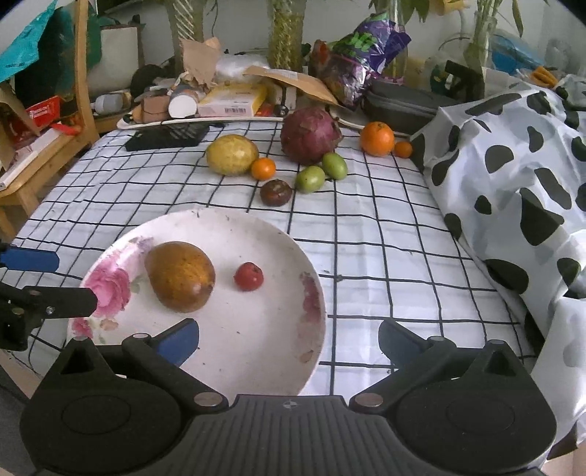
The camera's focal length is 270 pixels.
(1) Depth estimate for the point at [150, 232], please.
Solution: 0.233 meters
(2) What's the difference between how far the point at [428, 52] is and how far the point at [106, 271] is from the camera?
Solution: 0.544 meters
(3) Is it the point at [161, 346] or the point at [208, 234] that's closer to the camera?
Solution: the point at [161, 346]
